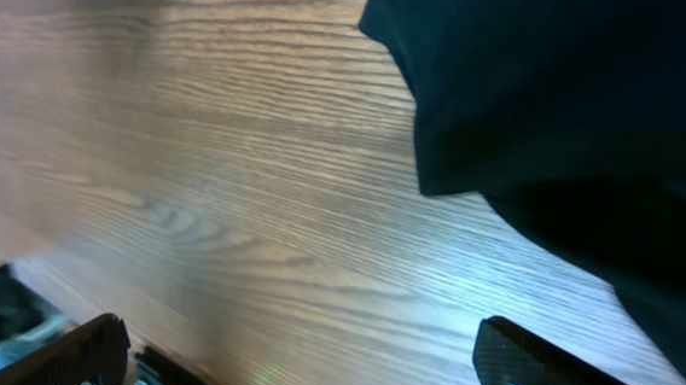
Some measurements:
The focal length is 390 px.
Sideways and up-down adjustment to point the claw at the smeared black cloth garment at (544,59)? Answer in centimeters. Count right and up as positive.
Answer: [9.7, 5.5]
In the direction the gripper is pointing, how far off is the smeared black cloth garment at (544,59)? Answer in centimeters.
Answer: 9.3
